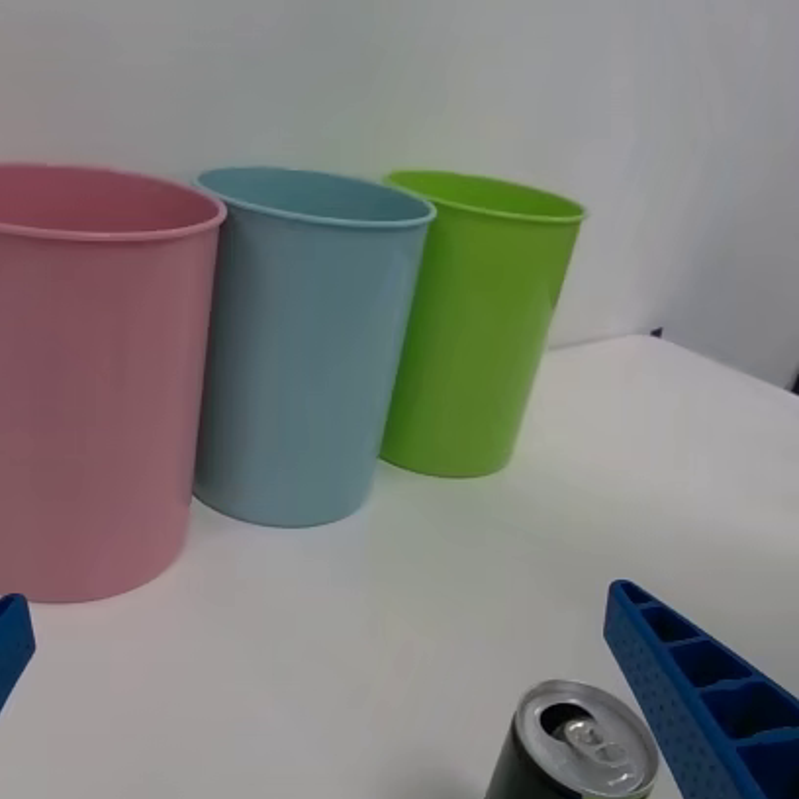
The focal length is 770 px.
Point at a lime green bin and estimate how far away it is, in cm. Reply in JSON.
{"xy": [490, 282], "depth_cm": 56.9}
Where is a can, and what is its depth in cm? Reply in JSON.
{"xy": [568, 784], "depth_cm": 26.4}
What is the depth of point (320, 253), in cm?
45.9
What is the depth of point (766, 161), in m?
1.057
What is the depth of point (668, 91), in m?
0.850
